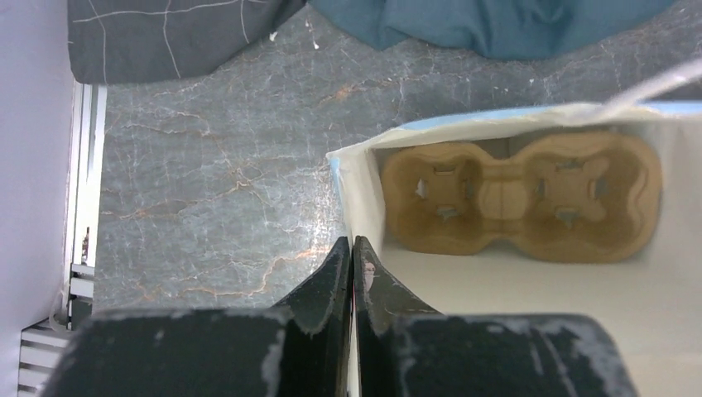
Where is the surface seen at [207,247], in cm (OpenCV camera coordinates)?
(-17.1, 5.5, 40.8)

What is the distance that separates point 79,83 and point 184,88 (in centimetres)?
14.1

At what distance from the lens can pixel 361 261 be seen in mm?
111

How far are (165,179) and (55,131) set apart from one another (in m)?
0.151

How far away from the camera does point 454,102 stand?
370mm

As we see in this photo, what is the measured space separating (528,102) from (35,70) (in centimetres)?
53.3

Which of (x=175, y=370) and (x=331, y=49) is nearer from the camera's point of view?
(x=175, y=370)

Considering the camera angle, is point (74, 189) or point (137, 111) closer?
point (137, 111)

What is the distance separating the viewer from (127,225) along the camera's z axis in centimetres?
41.4

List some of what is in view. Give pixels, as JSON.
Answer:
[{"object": "carrier", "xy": [517, 203]}]

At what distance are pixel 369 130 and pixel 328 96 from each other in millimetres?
57

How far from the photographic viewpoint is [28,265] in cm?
42.4

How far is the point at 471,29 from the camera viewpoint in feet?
1.103

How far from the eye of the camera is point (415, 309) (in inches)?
3.03

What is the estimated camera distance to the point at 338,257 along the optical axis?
115mm

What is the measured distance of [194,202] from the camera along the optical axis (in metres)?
0.404

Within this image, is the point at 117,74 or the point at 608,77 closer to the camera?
the point at 608,77

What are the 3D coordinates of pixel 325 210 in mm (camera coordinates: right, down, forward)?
(-34, 12, 393)
